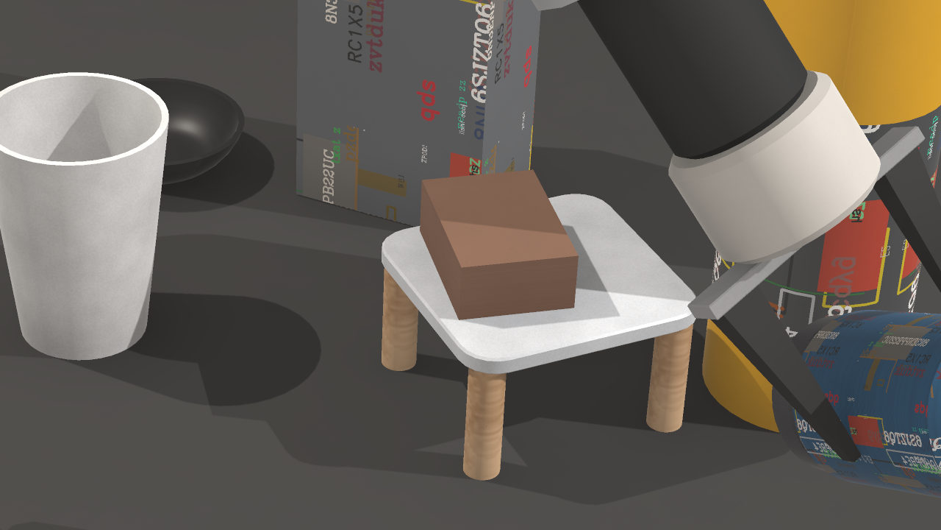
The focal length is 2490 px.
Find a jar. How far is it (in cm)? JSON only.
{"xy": [874, 397], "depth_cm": 85.0}
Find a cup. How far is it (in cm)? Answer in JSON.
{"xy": [81, 208], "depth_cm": 104.6}
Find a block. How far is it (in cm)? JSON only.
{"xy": [498, 244], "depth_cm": 102.9}
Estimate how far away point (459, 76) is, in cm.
115.0
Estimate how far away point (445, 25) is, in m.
1.139
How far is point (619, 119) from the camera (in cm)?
130.2
